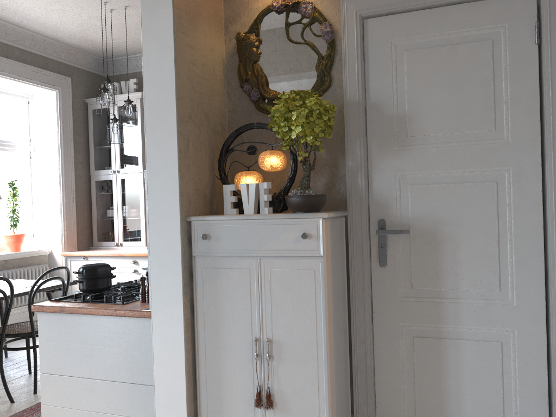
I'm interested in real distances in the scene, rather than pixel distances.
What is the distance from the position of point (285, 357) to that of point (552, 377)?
113cm

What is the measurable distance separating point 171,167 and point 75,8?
3.47 metres

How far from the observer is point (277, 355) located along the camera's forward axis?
6.71ft

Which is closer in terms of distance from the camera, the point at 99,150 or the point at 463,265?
the point at 463,265

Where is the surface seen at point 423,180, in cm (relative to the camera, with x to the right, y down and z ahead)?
(57, -13, 221)

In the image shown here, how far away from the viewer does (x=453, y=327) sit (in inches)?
85.9

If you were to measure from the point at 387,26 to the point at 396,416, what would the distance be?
183 centimetres

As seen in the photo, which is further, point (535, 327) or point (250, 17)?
point (250, 17)

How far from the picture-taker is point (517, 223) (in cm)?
209

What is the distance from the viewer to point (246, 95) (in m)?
2.52

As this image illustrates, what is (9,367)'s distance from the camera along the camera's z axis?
164 inches

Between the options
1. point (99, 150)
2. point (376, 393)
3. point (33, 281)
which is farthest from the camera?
point (99, 150)

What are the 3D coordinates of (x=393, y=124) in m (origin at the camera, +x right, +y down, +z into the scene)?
(0.44, -0.39, 2.25)

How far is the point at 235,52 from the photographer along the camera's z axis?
2541 millimetres

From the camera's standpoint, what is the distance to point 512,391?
211cm

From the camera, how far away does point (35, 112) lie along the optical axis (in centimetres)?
582

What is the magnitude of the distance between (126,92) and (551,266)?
545 centimetres

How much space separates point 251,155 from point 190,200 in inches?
18.2

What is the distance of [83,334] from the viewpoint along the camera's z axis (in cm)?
240

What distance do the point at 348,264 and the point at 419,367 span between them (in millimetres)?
574

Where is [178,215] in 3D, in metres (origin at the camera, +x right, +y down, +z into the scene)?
(-0.54, 0.03, 2.14)

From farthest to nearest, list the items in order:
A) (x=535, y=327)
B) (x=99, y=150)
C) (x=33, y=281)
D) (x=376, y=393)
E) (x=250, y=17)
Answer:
(x=99, y=150) → (x=33, y=281) → (x=250, y=17) → (x=376, y=393) → (x=535, y=327)

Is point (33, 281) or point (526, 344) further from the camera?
point (33, 281)
